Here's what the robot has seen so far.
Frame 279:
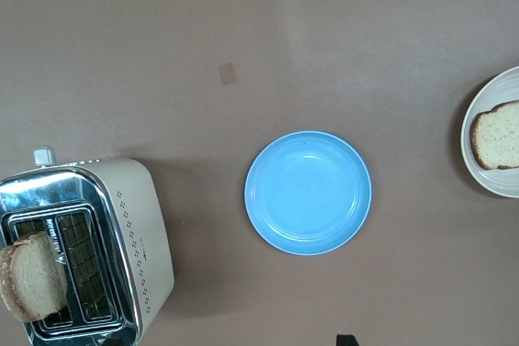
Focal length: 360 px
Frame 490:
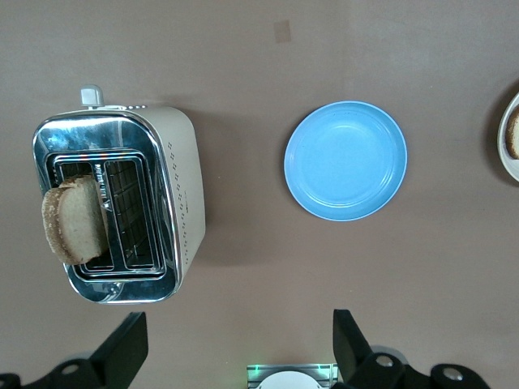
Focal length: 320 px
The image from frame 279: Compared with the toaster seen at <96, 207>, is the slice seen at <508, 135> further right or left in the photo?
Right
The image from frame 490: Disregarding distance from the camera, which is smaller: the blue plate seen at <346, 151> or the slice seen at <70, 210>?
The slice
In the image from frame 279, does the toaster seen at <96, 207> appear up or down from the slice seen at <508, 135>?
Down
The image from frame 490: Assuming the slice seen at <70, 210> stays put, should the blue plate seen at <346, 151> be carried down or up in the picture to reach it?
Down
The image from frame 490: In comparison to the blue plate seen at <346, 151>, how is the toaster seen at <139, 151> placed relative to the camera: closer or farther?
Closer
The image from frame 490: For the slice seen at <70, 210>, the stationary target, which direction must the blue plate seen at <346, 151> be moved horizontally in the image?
Left
